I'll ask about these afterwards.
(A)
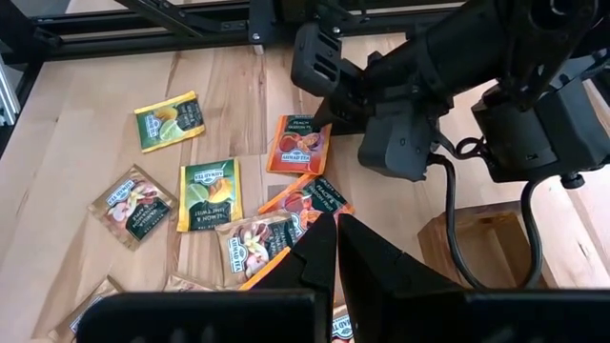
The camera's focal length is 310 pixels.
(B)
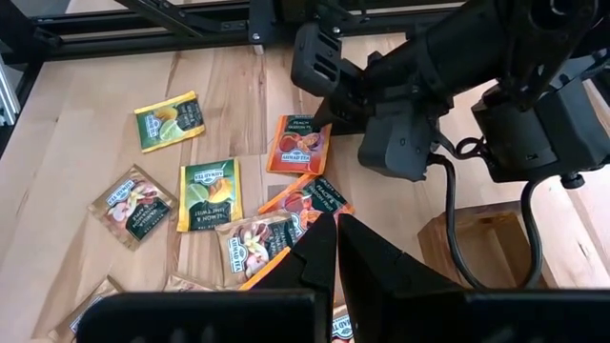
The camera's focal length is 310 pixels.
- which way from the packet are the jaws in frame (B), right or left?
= right
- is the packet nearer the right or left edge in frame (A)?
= left
